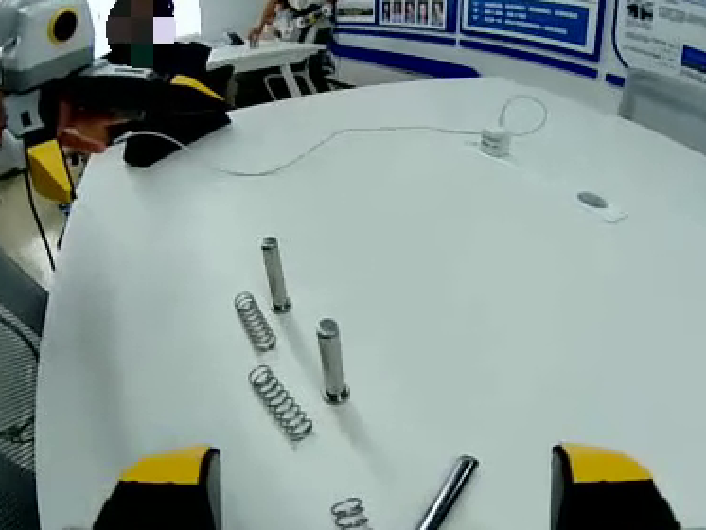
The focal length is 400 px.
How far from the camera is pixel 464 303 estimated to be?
29.0 cm

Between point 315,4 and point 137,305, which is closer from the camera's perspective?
point 137,305

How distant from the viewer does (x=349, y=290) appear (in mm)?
310

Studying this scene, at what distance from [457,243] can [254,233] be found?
196mm

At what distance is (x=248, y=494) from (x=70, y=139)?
1.012 ft

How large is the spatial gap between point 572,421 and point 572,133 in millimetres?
645

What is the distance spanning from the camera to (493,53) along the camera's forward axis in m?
2.40

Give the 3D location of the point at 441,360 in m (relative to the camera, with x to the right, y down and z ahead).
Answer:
(0.057, 0.062, 0.248)

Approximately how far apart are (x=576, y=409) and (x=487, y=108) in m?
0.72

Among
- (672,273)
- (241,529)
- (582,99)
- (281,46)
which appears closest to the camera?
(241,529)

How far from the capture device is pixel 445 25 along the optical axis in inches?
105.05

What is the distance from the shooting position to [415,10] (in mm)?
2883

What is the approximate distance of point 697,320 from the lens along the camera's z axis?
0.815ft

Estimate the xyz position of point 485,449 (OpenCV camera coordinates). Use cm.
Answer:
(7.1, 10.2, 19.3)

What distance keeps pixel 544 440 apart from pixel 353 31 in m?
4.53

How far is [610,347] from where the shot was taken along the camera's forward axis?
0.791 feet

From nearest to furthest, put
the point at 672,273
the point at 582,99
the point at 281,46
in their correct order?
the point at 672,273, the point at 582,99, the point at 281,46

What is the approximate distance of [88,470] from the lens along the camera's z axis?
18.0 cm

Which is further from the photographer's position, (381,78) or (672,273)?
(381,78)

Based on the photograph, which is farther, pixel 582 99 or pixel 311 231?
pixel 582 99

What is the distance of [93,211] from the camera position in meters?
0.46

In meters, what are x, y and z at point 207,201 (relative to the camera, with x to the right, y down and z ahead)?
(-0.176, -0.075, 0.453)

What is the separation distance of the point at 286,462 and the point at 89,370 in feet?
0.56
